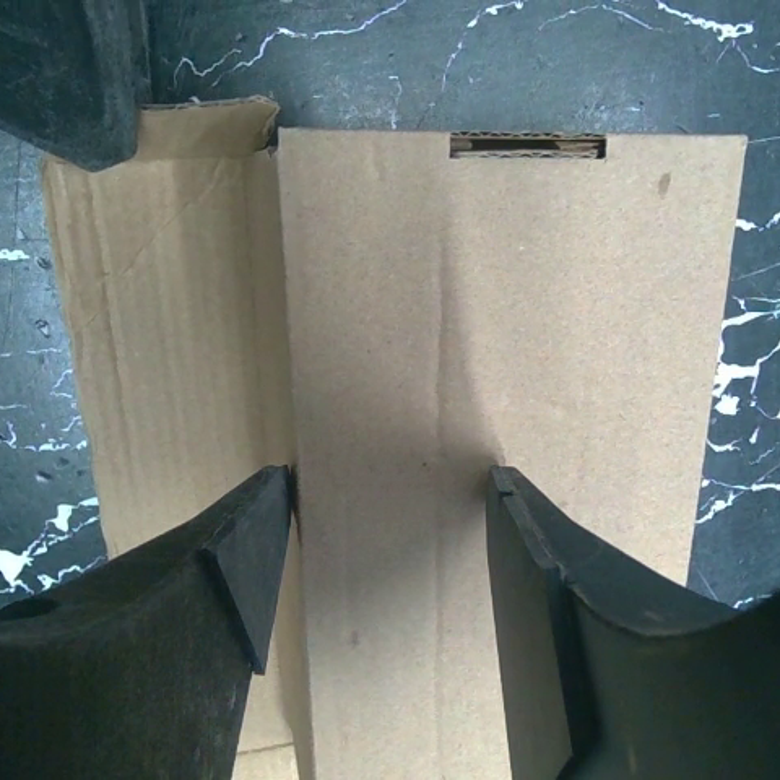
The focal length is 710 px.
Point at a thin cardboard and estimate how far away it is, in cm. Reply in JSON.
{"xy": [502, 285], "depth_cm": 13.7}
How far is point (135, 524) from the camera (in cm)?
18.5
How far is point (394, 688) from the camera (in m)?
0.159
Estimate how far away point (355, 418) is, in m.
0.139
